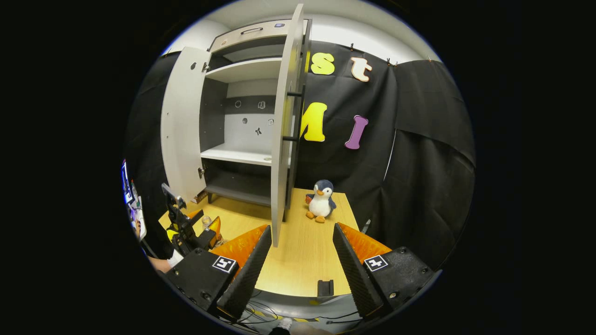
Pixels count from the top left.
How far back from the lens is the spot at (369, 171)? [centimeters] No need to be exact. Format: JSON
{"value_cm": 113}
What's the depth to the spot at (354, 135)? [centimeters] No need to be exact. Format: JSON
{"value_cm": 99}
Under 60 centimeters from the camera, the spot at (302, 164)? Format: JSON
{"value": false}
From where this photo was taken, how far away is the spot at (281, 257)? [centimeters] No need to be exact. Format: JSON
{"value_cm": 47}
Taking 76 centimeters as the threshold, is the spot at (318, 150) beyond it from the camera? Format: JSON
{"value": true}
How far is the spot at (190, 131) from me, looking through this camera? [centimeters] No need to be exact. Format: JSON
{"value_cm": 47}
